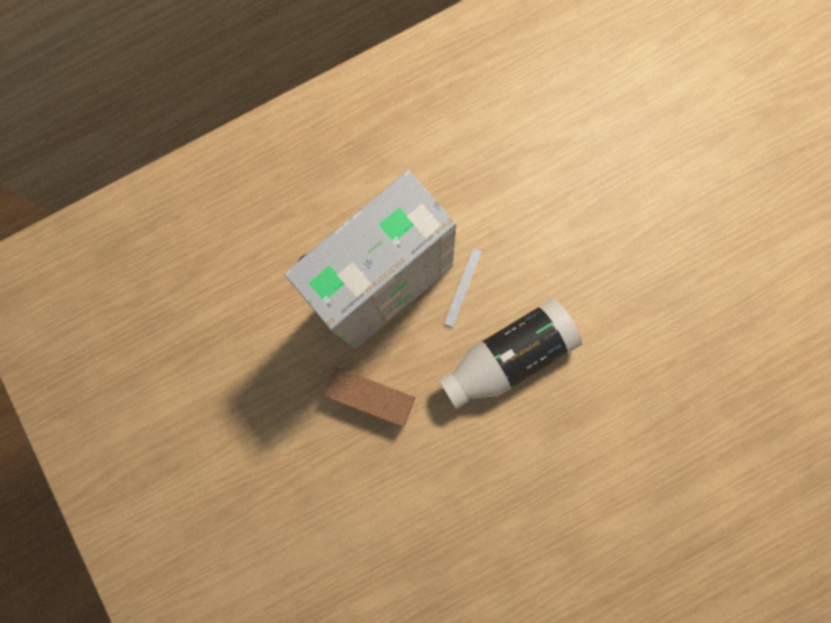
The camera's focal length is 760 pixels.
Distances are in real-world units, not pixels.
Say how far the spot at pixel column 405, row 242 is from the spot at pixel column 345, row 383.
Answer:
0.18 m
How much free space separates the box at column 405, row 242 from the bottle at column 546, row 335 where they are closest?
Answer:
0.07 m
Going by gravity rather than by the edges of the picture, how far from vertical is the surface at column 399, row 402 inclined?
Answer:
90 degrees
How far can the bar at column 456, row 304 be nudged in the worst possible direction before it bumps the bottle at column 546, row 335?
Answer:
0.03 m
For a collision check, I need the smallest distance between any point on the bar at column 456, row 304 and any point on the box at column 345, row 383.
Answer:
0.07 m
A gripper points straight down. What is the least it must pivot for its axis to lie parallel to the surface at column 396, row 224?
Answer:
90 degrees
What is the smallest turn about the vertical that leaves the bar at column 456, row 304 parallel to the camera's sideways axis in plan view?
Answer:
69 degrees
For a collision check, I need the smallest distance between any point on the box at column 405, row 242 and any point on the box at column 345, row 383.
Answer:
0.02 m
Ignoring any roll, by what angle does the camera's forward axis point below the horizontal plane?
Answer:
82 degrees
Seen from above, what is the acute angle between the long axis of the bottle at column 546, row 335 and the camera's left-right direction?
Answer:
31 degrees
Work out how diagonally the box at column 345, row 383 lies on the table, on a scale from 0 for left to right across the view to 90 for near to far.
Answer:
21 degrees
